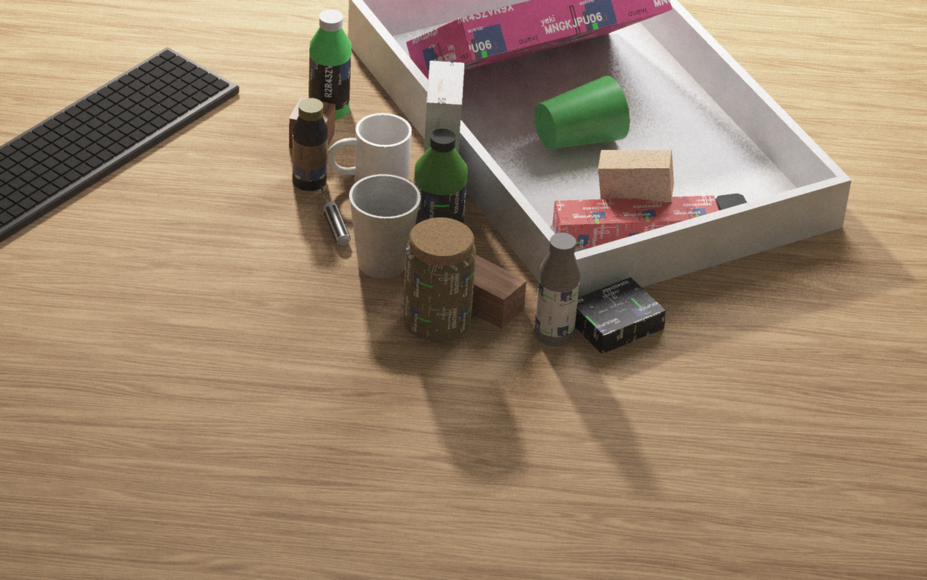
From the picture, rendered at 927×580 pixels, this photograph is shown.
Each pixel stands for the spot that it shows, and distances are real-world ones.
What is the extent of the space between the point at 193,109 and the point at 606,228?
570 millimetres

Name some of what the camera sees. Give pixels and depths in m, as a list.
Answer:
- screwdriver [335, 222]: 3.282 m
- bottle [441, 179]: 3.198 m

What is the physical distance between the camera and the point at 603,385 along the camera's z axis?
310.6 centimetres

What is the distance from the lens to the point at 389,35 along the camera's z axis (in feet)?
11.45

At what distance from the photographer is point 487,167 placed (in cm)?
329.3

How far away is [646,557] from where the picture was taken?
289.8 centimetres

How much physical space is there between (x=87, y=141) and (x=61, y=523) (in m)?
0.66

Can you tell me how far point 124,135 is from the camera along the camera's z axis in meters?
3.39

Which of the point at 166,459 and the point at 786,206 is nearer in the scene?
the point at 166,459

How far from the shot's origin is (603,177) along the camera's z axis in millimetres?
3299

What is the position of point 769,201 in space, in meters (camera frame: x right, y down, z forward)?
(0.371, -0.108, 3.265)

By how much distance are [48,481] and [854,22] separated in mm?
1379

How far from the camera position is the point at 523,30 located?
133.36 inches

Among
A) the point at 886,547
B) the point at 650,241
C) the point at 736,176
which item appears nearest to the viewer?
the point at 886,547

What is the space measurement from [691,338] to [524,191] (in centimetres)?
32.9

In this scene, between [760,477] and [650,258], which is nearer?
[760,477]

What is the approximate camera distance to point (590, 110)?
3.39 m

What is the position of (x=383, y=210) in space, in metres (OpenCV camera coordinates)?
(-0.097, -0.096, 3.245)
